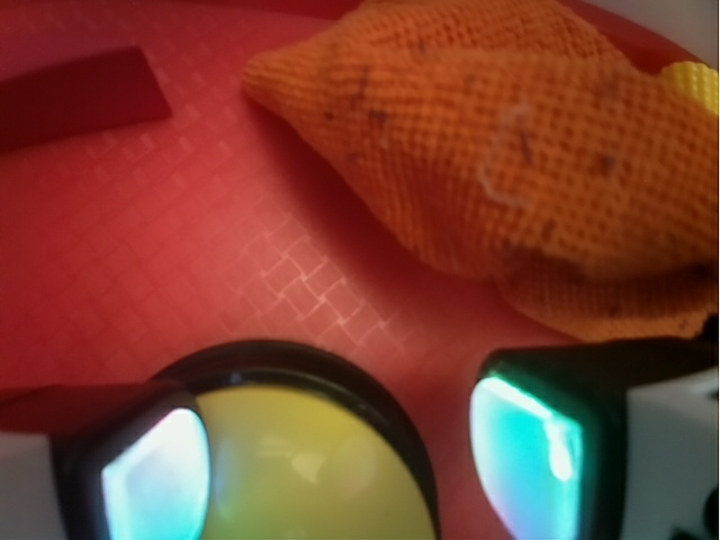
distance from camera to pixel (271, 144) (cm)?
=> Approximately 10.2 cm.
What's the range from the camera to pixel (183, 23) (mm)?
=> Close to 102 mm.
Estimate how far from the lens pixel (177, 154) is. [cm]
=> About 9.9 cm.
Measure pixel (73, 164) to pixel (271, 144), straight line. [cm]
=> Around 5.4 cm.
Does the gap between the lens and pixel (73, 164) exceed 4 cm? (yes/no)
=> Yes
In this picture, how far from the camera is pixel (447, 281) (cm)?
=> Approximately 10.4 cm.
